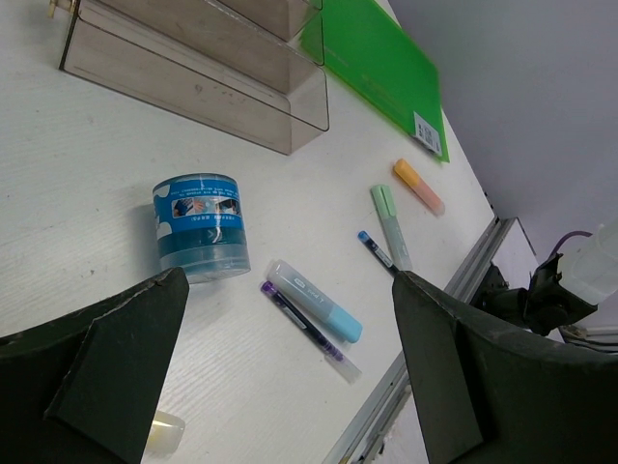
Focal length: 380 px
**Answer false or true: in the wrist camera view, the gripper is to the right of the blue jar.**
true

**With pixel x growing to the right, is the blue jar's x-coordinate smaller or larger than the gripper's in the camera image?**
smaller

